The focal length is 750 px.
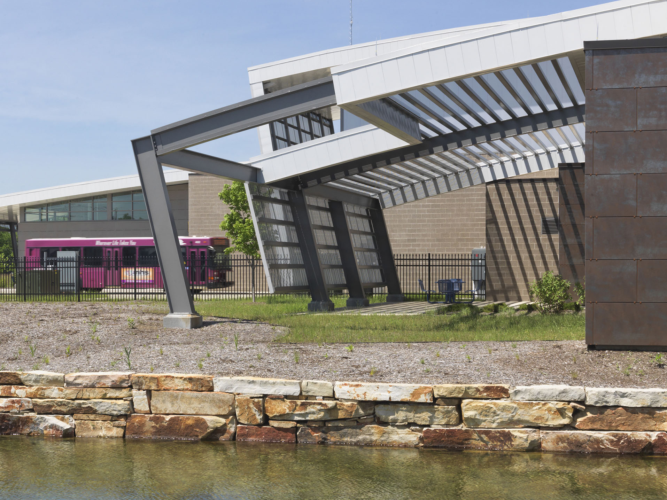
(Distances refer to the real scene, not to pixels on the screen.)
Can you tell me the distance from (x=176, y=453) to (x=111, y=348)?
4.96 m

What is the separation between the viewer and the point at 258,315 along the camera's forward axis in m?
18.1

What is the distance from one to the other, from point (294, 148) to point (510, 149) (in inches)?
297

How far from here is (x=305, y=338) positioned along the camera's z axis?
12.7m

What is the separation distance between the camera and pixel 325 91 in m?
13.7

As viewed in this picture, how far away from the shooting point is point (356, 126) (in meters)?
25.9

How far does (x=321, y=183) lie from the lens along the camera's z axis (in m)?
21.4

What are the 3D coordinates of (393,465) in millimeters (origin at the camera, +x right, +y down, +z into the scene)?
(575, 2059, 7246)

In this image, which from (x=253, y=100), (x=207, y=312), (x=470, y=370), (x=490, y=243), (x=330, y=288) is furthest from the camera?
(x=490, y=243)

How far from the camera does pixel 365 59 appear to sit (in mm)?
13021

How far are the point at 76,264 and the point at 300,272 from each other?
1461cm

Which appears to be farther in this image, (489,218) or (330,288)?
(489,218)

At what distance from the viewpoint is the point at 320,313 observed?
63.1 feet

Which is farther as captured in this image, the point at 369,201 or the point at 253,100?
the point at 369,201

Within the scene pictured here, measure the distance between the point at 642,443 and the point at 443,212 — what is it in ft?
94.3

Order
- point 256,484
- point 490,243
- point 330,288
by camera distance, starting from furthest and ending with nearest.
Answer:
point 490,243, point 330,288, point 256,484

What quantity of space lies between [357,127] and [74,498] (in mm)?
18405

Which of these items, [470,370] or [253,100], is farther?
[253,100]

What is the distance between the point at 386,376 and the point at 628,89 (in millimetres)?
5482

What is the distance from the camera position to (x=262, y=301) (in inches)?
1052

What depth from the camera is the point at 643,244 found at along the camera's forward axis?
1077 cm

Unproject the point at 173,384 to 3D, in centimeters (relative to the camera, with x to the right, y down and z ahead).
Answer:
(-175, 147, 825)

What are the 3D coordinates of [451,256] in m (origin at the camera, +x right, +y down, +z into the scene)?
(5.54, 0.28, 35.49)
